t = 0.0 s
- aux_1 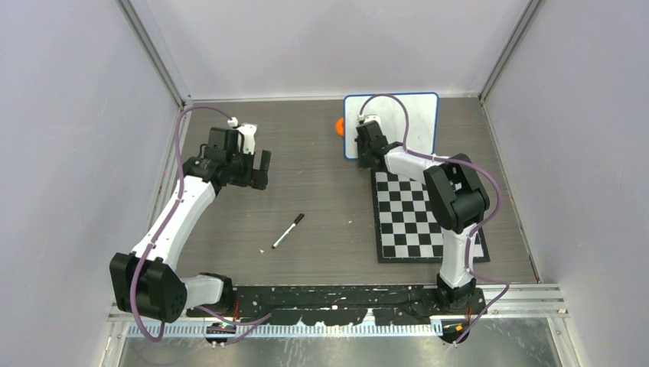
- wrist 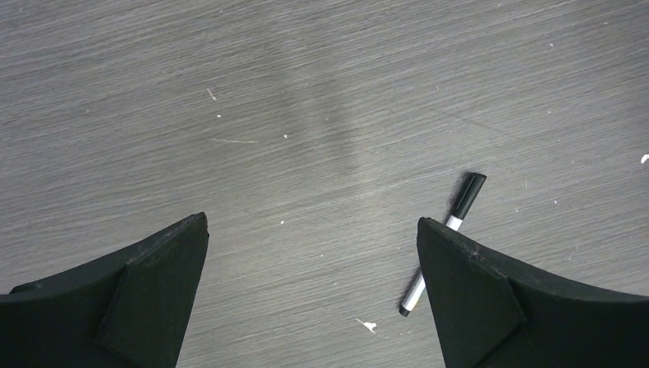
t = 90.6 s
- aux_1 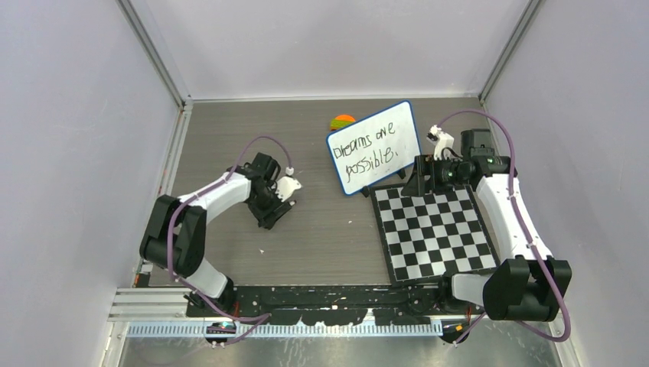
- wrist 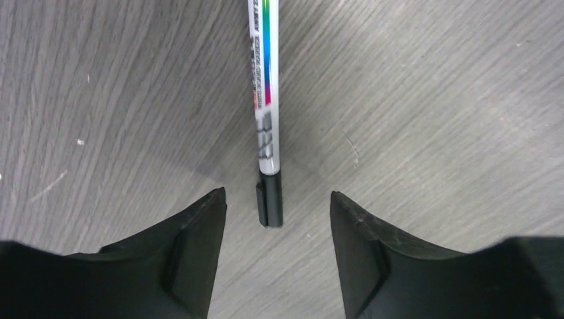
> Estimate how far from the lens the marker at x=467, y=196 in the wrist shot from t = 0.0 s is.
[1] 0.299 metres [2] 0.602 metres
[1] 0.299 metres
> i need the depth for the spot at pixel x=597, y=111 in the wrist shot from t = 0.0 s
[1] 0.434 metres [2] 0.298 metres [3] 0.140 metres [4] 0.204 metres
[2] 0.298 metres
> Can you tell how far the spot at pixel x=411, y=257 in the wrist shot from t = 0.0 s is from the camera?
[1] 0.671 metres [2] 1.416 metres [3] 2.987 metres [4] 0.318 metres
[4] 0.318 metres
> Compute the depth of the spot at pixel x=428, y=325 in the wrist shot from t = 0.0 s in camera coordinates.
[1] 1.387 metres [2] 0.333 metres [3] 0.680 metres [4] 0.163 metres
[2] 0.333 metres
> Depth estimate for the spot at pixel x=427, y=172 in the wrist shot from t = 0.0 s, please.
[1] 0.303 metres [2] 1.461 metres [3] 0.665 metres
[1] 0.303 metres
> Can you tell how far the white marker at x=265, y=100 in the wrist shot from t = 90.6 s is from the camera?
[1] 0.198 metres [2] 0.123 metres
[2] 0.123 metres
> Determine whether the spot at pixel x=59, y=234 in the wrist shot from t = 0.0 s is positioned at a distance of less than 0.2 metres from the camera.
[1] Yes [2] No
[2] No
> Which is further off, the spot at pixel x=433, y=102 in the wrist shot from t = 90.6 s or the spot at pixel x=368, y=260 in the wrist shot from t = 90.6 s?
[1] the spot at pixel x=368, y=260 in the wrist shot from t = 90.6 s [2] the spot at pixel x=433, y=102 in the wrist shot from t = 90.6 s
[2] the spot at pixel x=433, y=102 in the wrist shot from t = 90.6 s
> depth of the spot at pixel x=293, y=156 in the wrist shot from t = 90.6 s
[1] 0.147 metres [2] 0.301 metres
[1] 0.147 metres
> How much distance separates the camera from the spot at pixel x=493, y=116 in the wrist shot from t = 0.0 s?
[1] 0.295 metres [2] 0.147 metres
[1] 0.295 metres
